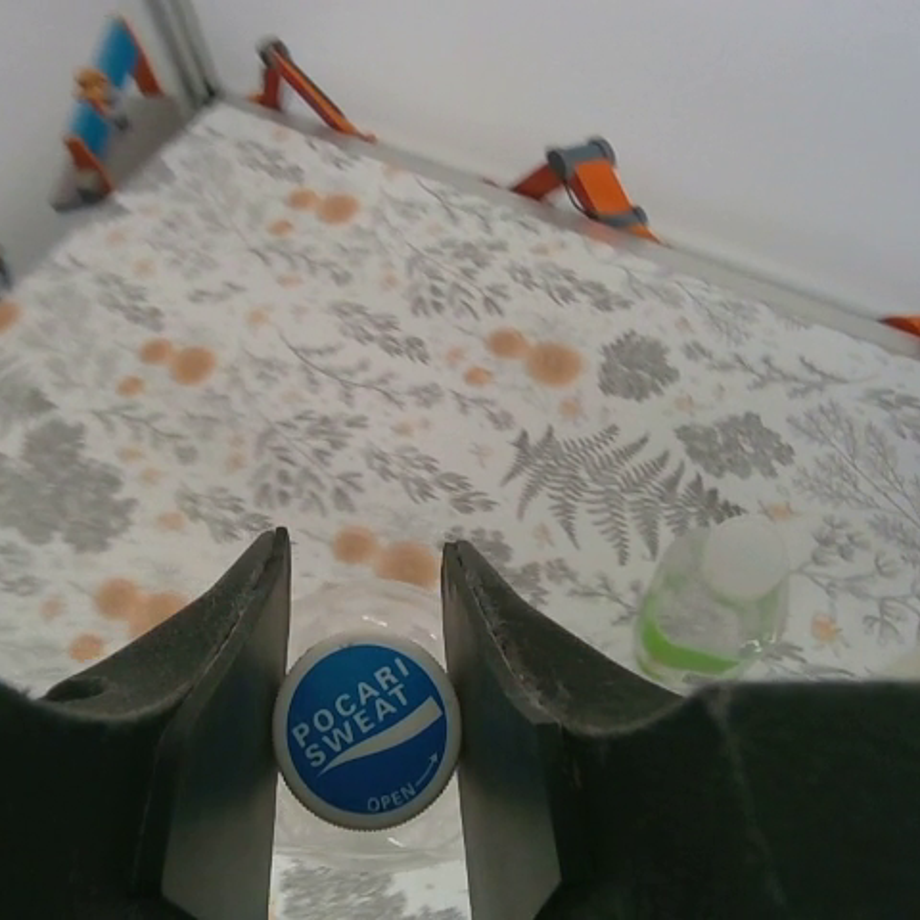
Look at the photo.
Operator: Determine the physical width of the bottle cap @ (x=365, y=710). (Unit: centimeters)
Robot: ~2.7 cm.
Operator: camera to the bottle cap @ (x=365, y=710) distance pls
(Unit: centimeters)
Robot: ~10.8 cm.
